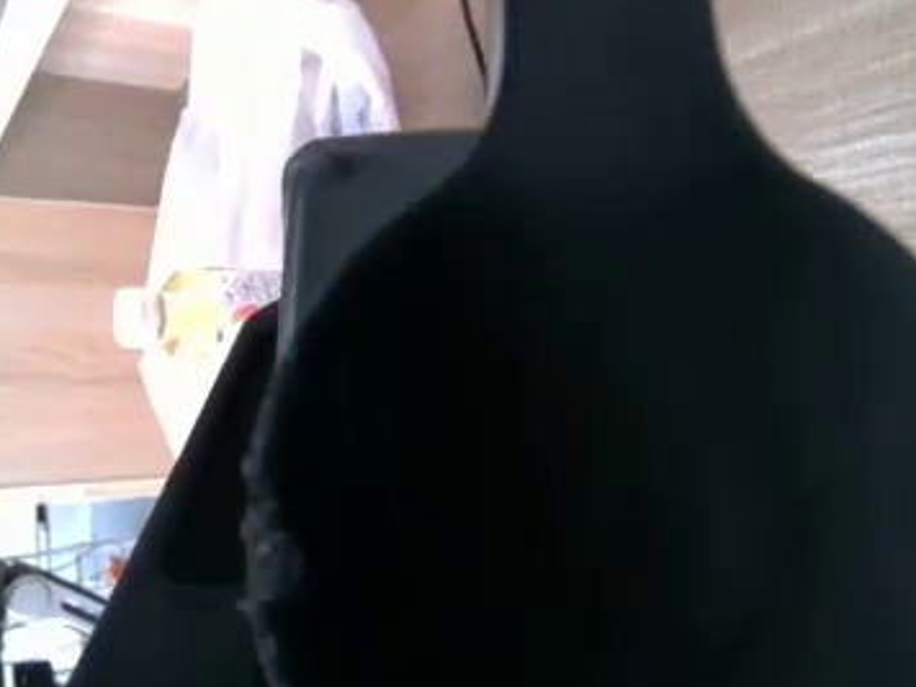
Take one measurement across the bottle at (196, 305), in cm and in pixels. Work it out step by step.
Actual size ~ 6.2 cm
Endpoints: (196, 271), (196, 358)
Size in pixels = 358 - 271 = 87 px
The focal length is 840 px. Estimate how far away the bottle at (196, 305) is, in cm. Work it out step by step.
Depth = focal length * actual size / size in pixels = 840 * 6.2 / 87 = 59.9 cm
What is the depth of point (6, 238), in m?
0.939
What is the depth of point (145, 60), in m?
0.910
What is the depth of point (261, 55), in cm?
63.3
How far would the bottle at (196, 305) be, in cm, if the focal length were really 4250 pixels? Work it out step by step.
Depth = focal length * actual size / size in pixels = 4250 * 6.2 / 87 = 302.9 cm
